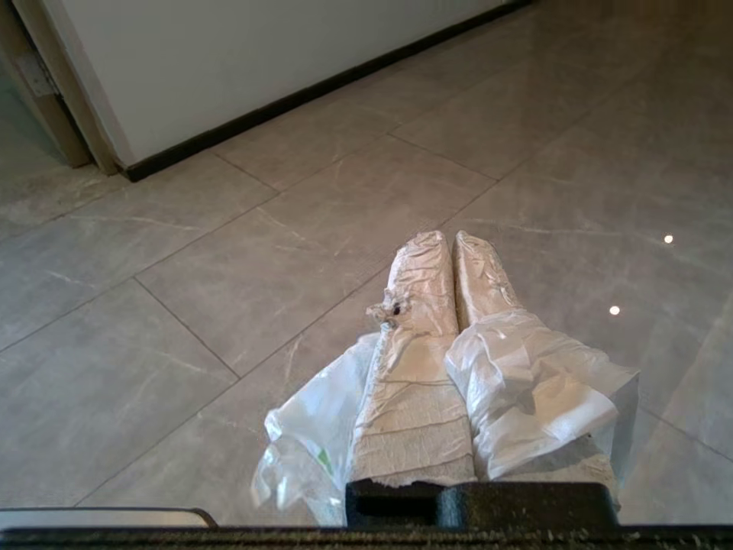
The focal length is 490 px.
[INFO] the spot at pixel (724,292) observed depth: 96 cm.
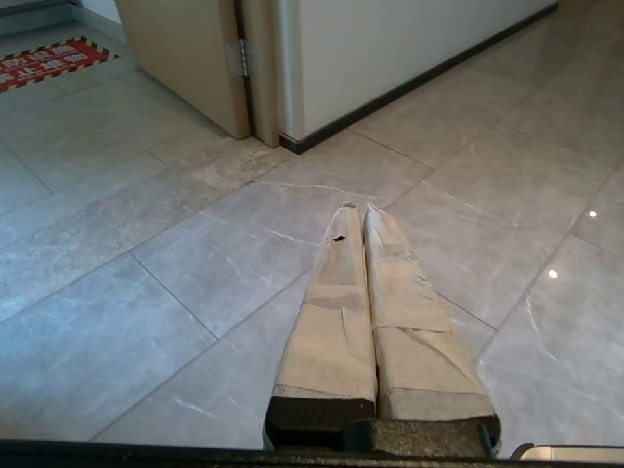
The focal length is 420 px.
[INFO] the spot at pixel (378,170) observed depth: 131 cm.
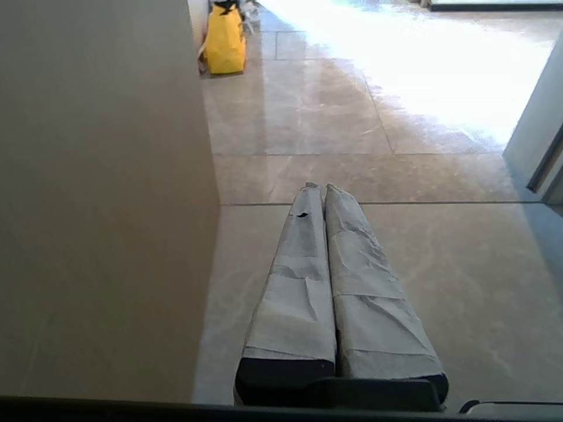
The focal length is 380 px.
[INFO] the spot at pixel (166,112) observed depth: 60 cm.
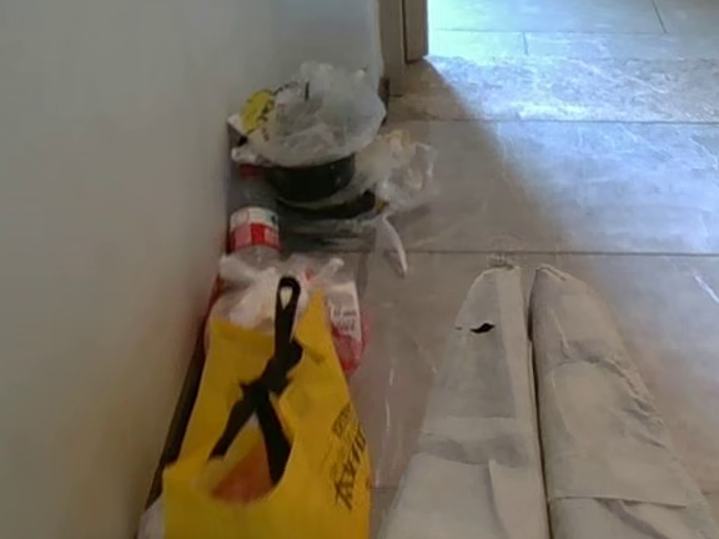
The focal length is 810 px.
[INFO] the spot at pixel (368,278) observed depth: 115 cm.
